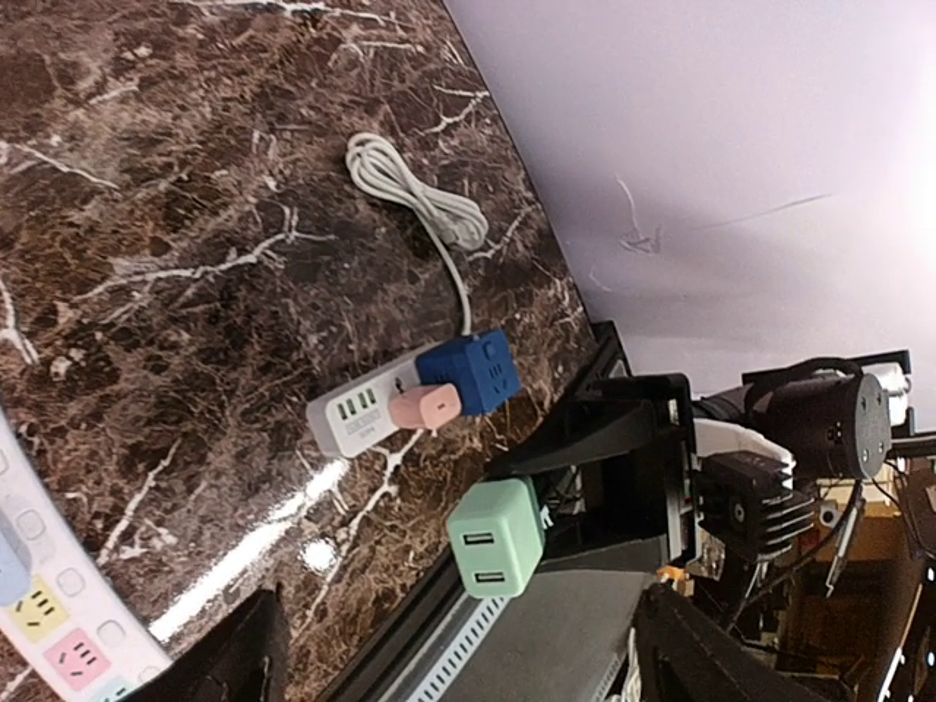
Two claims: the long power strip at column 73, row 629 is to the left of the white power strip at column 348, row 420, or the long power strip at column 73, row 629 is to the right of the white power strip at column 348, row 420, from the camera's view. Which direction appears in the false claim: left or right?
Right
If the long power strip at column 73, row 629 were slid left in the camera's view with the gripper held still, would the two get closer?
No
If the lens is focused on the long power strip at column 73, row 629, should I tell the photographer to turn the focus nearer or farther to sharpen the white power strip at column 348, row 420?
Farther
If both were the same real size, which would look smaller in the photo: the long power strip at column 73, row 629 or the blue charger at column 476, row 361?
The blue charger
With a gradient filter shading the upper part of the frame, which of the white power strip at column 348, row 420 or the long power strip at column 73, row 629 receives heavier shading?
The white power strip
From the camera's perspective, should a hand pushing the white power strip at column 348, row 420 sideways away from the gripper start on its right or left side?
Right
